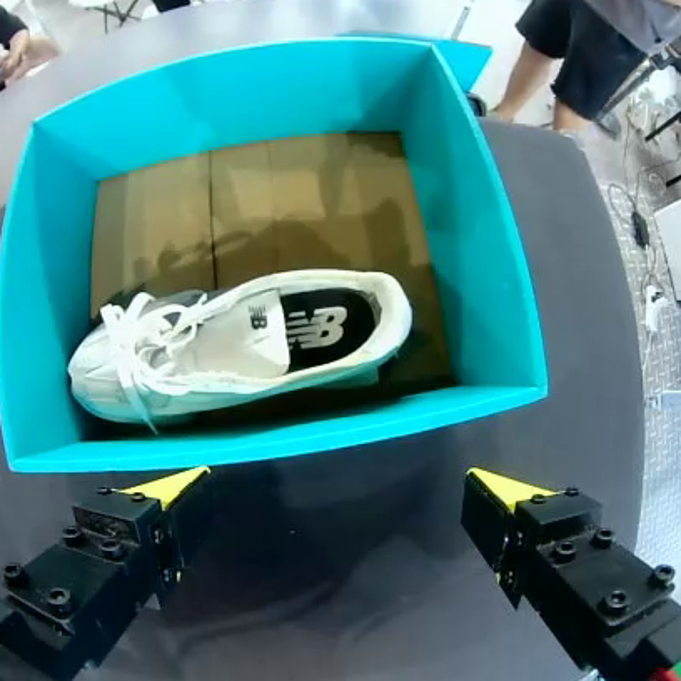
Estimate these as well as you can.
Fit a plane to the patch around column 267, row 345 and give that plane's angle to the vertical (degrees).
77°

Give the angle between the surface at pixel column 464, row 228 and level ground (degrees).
89°

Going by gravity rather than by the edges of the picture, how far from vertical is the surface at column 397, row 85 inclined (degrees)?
0°

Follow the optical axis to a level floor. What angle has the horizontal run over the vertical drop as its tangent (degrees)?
8°

